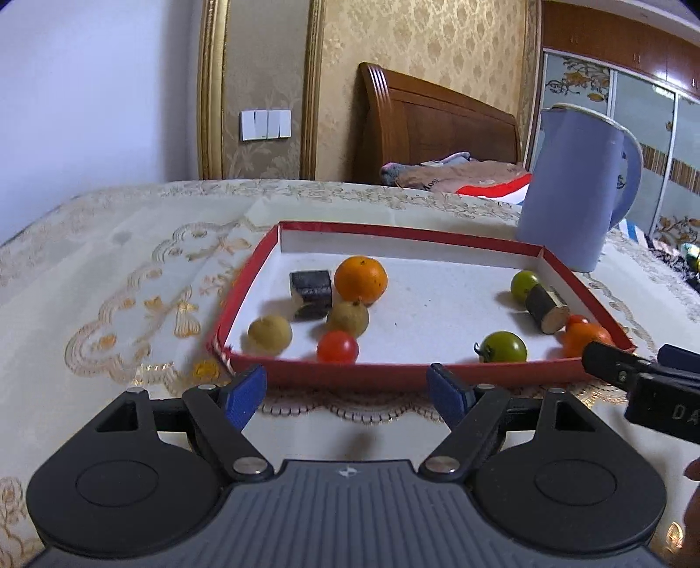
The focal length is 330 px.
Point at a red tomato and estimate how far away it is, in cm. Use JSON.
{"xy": [337, 346], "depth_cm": 19.8}
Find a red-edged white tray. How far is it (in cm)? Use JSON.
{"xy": [407, 376], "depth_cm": 18.1}
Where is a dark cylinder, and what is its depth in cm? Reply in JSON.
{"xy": [312, 289], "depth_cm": 23.7}
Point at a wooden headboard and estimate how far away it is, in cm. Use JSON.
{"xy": [438, 127], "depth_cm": 137.4}
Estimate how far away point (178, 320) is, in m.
0.230
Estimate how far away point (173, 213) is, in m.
0.436
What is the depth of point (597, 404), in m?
0.187
